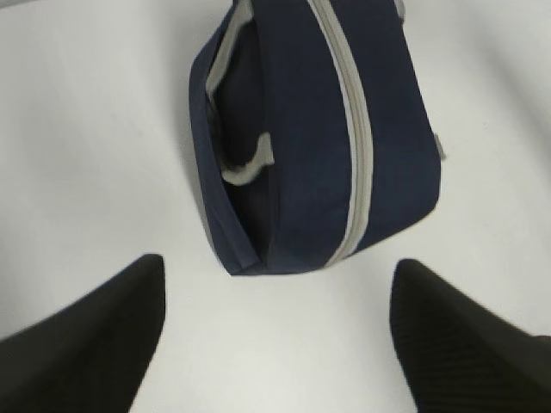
deeper of the spot at pixel (482, 334) and the spot at pixel (300, 17) = spot at pixel (300, 17)
Euclidean distance the lunch bag at (318, 138) to the spot at pixel (244, 276) (cm) = 22.7
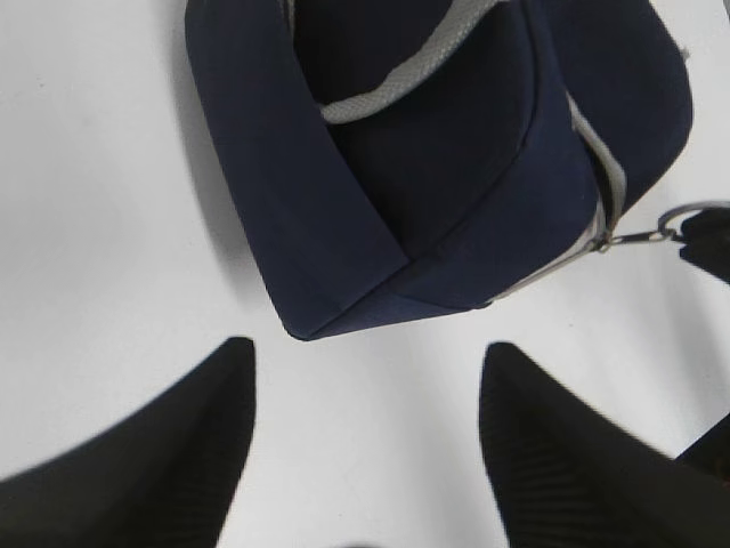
deeper of the spot at pixel (193, 203) and the bag at (434, 184) = spot at pixel (193, 203)
Euclidean distance the bag at (434, 184) to the spot at pixel (88, 285) (cm) = 23.1
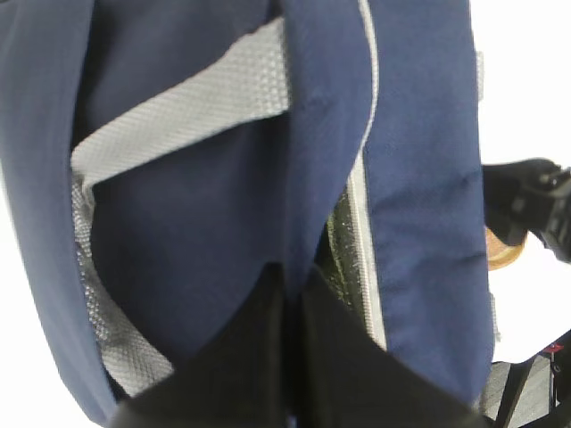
Euclidean distance the spot at pixel (329, 390) to the spot at pixel (239, 384) (cm) = 1.3
